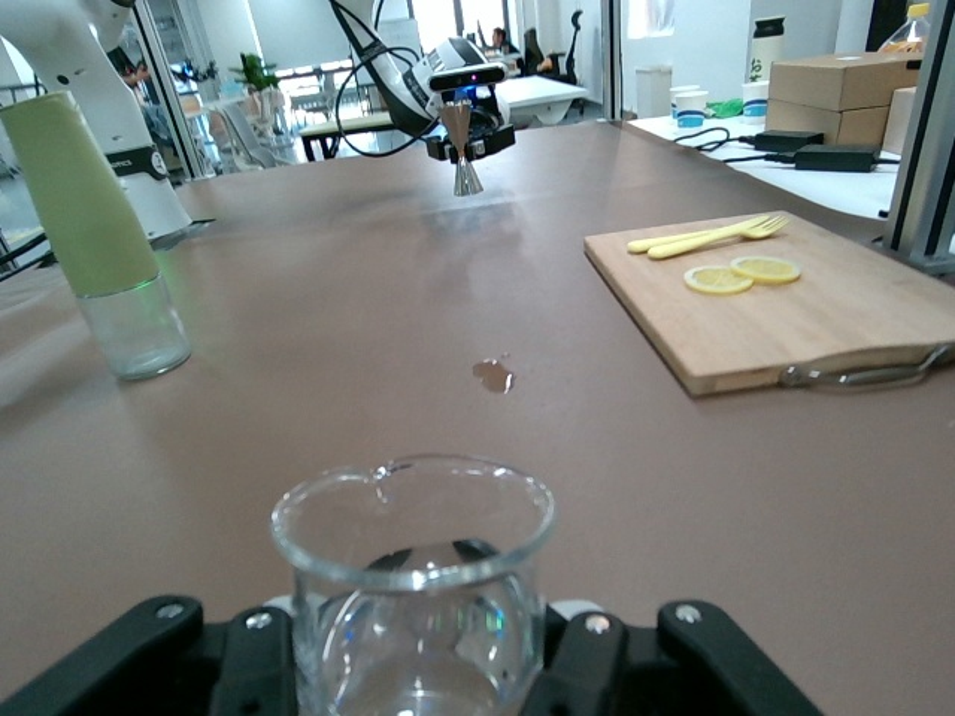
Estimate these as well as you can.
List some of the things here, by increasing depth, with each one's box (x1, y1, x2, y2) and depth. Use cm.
wooden cutting board: [585, 212, 955, 395], 44.1 cm
lemon slice: [683, 266, 754, 295], 50.6 cm
lemon slice: [731, 257, 801, 285], 50.8 cm
yellow fork: [648, 216, 789, 260], 61.0 cm
black power adapter: [794, 145, 880, 173], 85.7 cm
cardboard box: [882, 88, 916, 155], 90.1 cm
cardboard box: [768, 52, 922, 112], 91.8 cm
cardboard box: [765, 100, 889, 145], 95.0 cm
black power adapter: [742, 130, 824, 152], 102.8 cm
white paper cup: [674, 91, 709, 128], 129.9 cm
white paper cup: [742, 81, 768, 124], 132.8 cm

